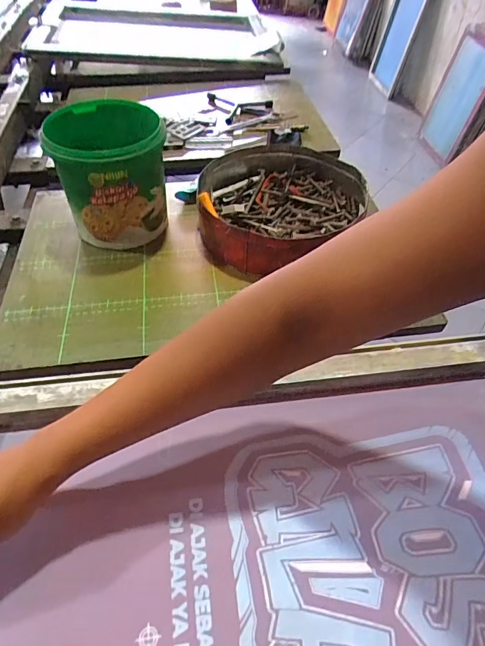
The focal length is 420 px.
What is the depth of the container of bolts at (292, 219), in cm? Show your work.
Edges: (197, 203), (368, 203)
True span ≈ 27.9 cm
Span in pixels = 368 - 197 = 171 px
Depth = focal length × true span / span in pixels = 420 × 27.9 / 171 = 68.5 cm
